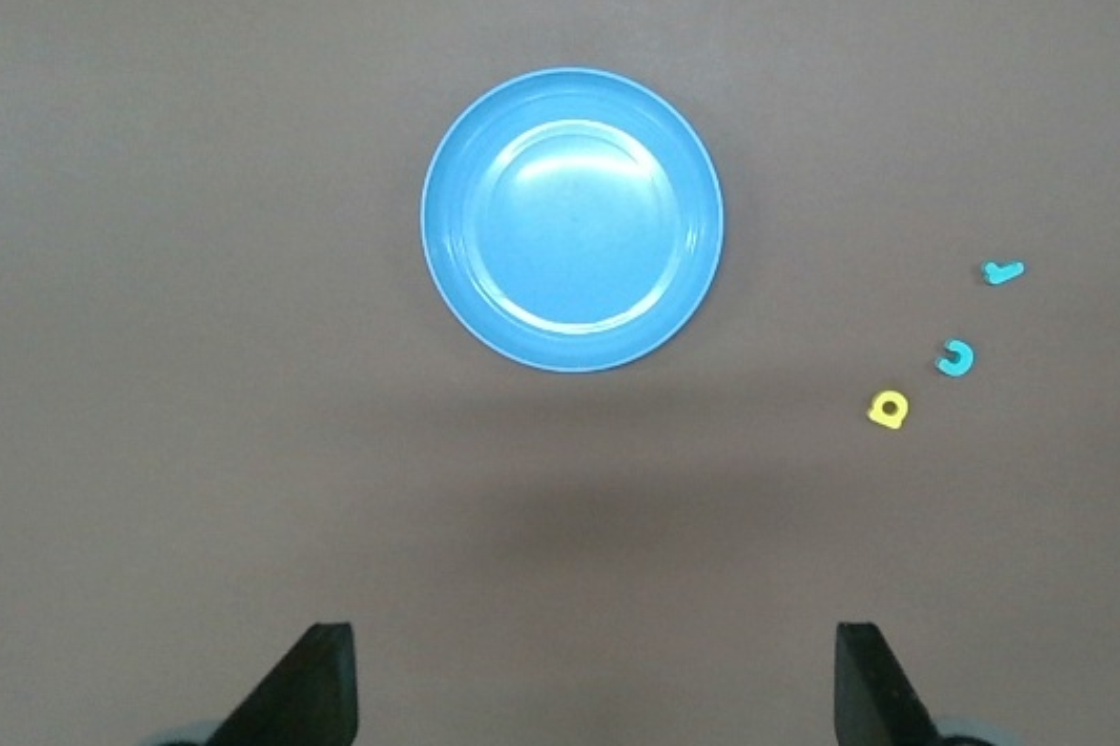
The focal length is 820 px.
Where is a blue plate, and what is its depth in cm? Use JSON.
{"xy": [570, 209], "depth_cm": 54.9}
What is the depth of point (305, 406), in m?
0.57
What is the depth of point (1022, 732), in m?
0.62
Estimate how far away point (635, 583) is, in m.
0.60
